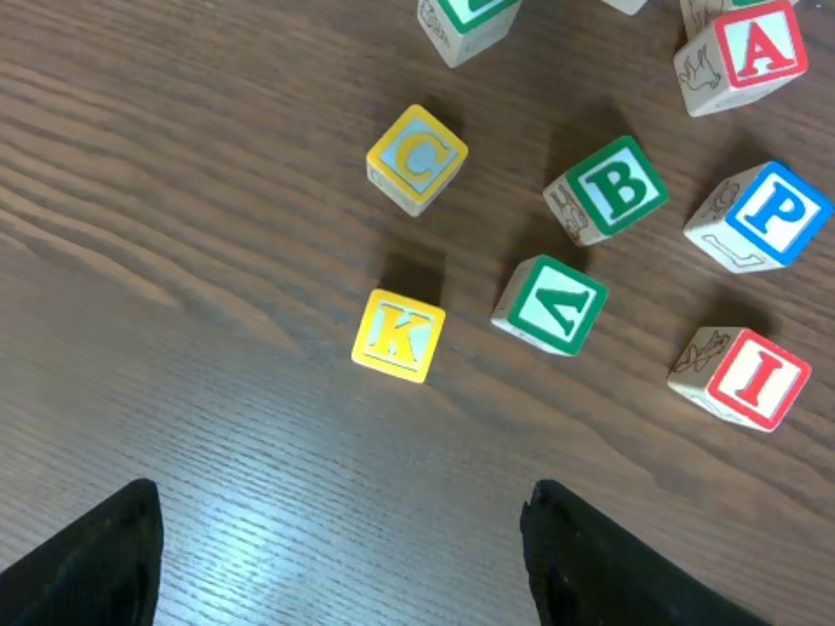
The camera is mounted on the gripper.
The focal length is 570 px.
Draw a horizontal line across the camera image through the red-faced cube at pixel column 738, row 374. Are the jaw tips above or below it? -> below
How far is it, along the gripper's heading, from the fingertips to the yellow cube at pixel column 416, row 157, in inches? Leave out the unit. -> 6
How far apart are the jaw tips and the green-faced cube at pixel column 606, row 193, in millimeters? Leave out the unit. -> 178
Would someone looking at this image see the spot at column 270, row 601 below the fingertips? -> yes
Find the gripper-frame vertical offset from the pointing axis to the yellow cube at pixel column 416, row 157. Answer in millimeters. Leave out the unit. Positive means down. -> -30
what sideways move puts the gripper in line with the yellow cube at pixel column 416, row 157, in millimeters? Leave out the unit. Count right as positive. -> 31
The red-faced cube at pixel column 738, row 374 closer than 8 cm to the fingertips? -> no
